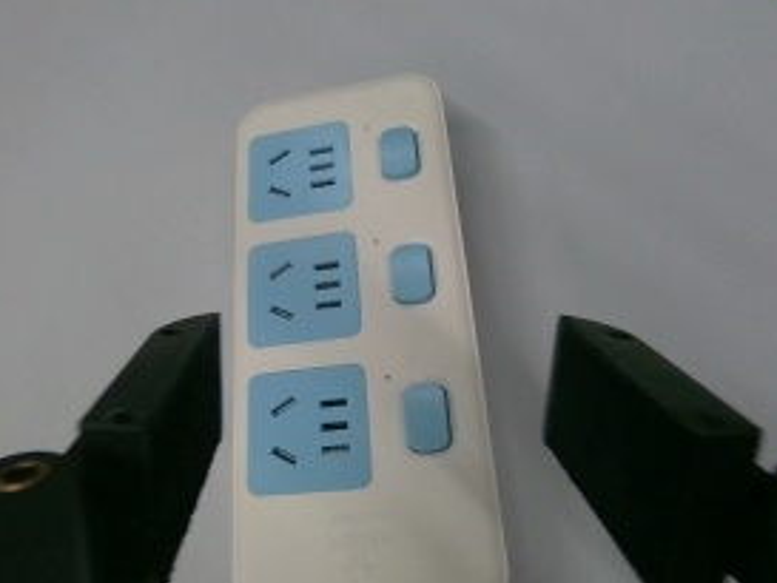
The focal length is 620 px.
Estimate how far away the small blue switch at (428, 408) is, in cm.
16.4
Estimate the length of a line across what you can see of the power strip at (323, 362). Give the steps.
Real size ≈ 6.9 cm
Endpoints: (234, 362), (476, 362)
Size in pixels = 476 - 234 = 242 px
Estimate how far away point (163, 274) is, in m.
0.235
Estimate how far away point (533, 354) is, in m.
0.191
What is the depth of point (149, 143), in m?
0.261
